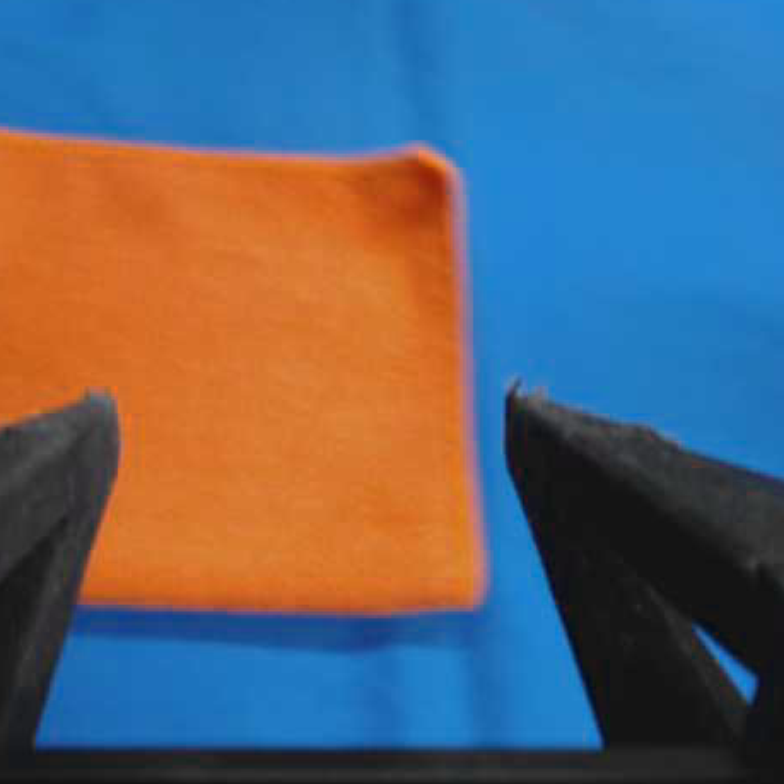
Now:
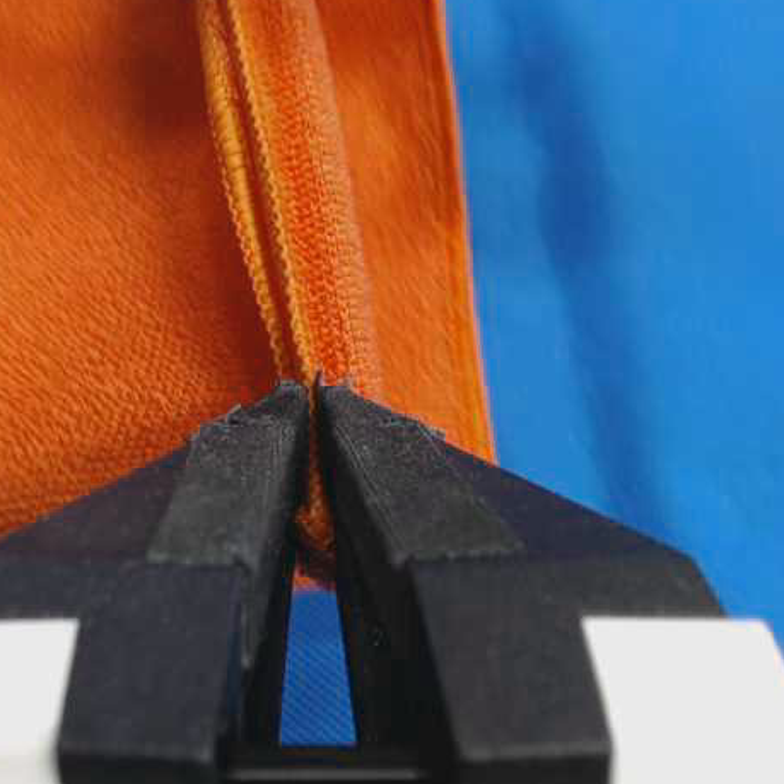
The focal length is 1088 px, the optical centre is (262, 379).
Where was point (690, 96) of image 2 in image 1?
[539, 292]
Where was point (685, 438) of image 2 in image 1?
[503, 530]
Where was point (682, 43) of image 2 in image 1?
[539, 252]
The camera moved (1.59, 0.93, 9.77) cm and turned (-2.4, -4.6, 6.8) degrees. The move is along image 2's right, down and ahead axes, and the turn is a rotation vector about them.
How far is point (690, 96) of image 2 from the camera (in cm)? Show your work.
In image 1: (539, 292)
Lens distortion: small
Without the rotation = (539, 292) rotated by (2.4, 4.6, -6.8) degrees = (620, 205)
Parallax in y = 205 − 96 = 109 px
Pixels from centre = 205 − 379 = -174 px
Depth = (focal length × move down − pixels from centre × move ahead) ÷ parallax = (1088 × 0.93 − (-174) × 9.77) ÷ 109 = (1011.84 − (-1699.98)) ÷ 109 = 2711.82 ÷ 109 = 24.9 cm
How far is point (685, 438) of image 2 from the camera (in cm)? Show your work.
In image 1: (503, 530)
Lens distortion: small
Without the rotation = (503, 530) rotated by (2.4, 4.6, -6.8) degrees = (609, 451)
Parallax in x = 609 − 685 = -76 px
Pixels from centre = 609 − 262 = 347 px
Depth = (focal length × move right − pixels from centre × move ahead) ÷ parallax = (1088 × 1.59 − 347 × 9.77) ÷ (-76) = (1729.92 − 3390.19) ÷ (-76) = -1660.27 ÷ (-76) = 21.8 cm
